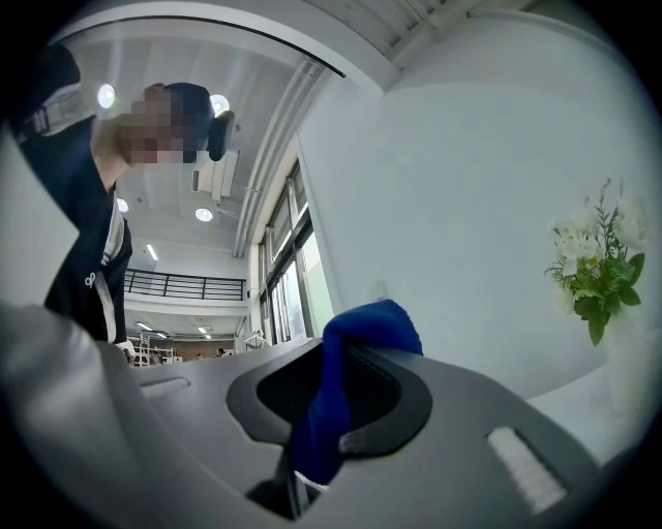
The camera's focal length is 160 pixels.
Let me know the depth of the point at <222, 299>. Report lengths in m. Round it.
Around 4.44 m
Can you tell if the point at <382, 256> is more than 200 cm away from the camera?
Nope
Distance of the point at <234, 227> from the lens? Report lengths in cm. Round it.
Around 492 cm
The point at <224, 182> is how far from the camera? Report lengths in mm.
Around 3399 mm
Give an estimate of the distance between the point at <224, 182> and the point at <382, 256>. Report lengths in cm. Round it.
Around 461 cm
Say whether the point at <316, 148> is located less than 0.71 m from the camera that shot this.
Nope
